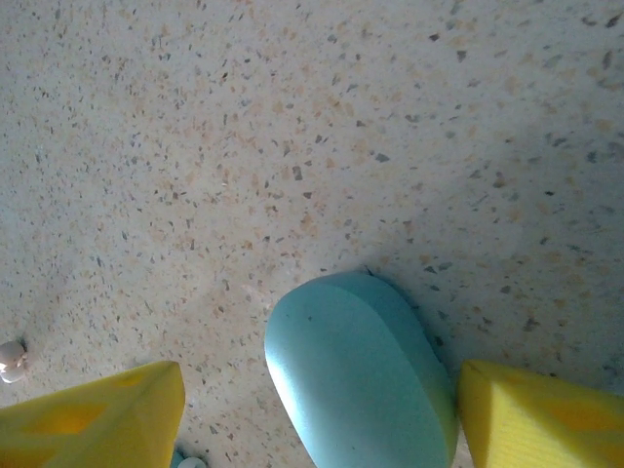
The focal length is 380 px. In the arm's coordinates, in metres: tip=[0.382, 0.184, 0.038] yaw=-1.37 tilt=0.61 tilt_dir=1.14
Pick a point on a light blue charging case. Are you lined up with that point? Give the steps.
Light blue charging case: at (356, 379)
Where the gripper would land if it went straight down: (319, 379)
Gap right in the picture ~ 0.010 m
Gap up in the picture ~ 0.002 m
Picture right, in the arm's axes = (cos(yaw), sin(yaw)) = (cos(-1.37), sin(-1.37)) = (0.199, -0.980)
Picture up, in the arm's axes = (-sin(yaw), cos(yaw)) = (0.980, 0.199)
Move = gap right * picture right + gap up * picture up = 0.010 * (0.199, -0.980) + 0.002 * (0.980, 0.199) = (0.004, -0.009) m
Target = tip + move = (0.382, 0.184) + (0.004, -0.009) = (0.386, 0.175) m
Length of the move = sqrt(0.004**2 + (-0.009)**2) = 0.010 m
Lined up (within 0.02 m)? 0.010 < 0.02, so yes
